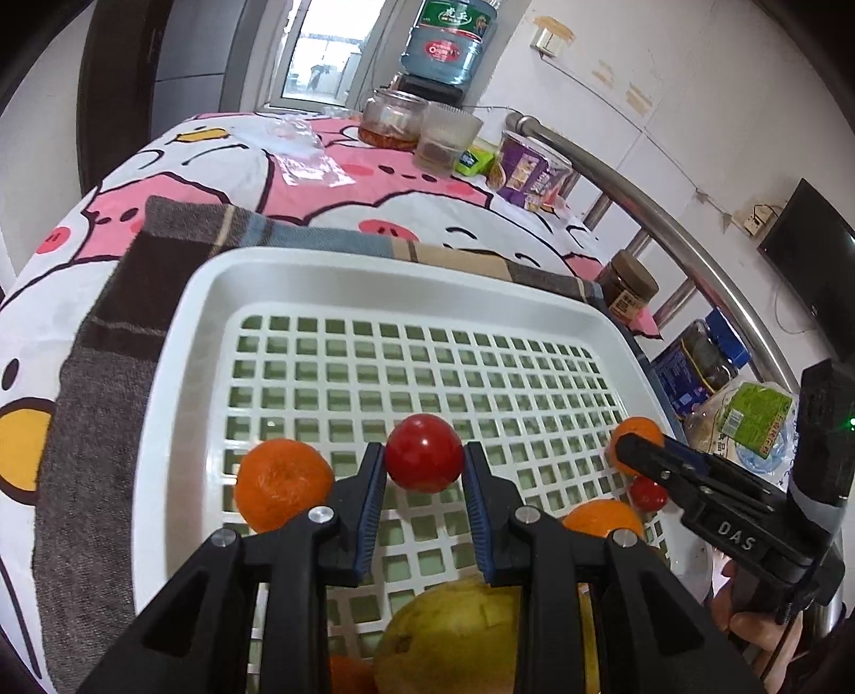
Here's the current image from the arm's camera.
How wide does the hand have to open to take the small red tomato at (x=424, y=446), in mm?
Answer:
Close to 27mm.
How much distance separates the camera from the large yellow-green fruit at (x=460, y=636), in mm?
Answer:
About 60mm.
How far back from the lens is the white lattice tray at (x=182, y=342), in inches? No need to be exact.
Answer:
I'd say 4in.
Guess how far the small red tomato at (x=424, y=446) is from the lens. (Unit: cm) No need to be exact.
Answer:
I'd estimate 11cm.
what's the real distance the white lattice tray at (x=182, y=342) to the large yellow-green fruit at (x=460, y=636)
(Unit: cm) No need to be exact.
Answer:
Roughly 14cm.
